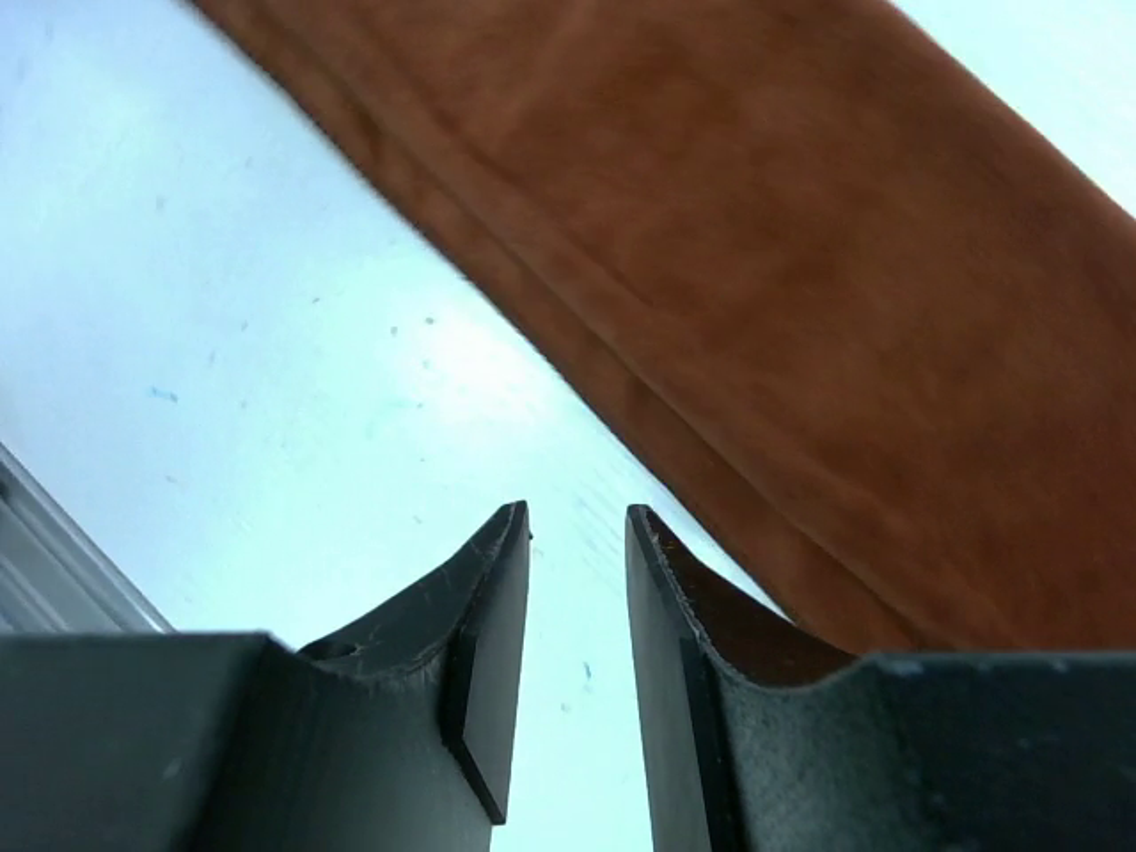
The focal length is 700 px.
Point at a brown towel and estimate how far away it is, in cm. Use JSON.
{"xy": [822, 279], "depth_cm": 21.3}
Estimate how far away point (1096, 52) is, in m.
0.193
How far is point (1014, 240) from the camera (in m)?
0.197
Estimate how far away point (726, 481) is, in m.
0.231
